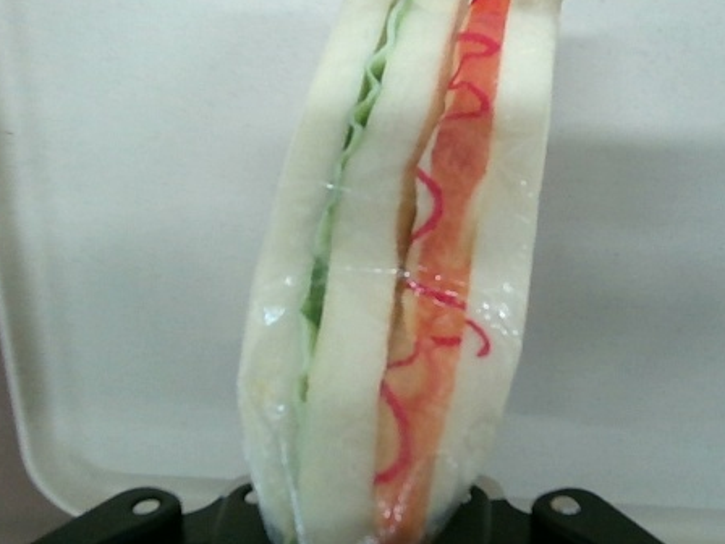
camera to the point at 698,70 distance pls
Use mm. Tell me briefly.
Roughly 194 mm from the viewpoint.

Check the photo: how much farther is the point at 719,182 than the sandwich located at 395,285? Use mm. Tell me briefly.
The point at 719,182 is 99 mm farther back.

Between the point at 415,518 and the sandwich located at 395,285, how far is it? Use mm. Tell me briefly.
37 mm

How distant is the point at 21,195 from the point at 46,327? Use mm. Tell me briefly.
I'd say 54 mm.

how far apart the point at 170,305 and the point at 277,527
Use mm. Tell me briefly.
Just about 160 mm.

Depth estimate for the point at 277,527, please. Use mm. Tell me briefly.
It's about 106 mm away.

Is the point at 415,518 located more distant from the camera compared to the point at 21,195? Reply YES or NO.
NO

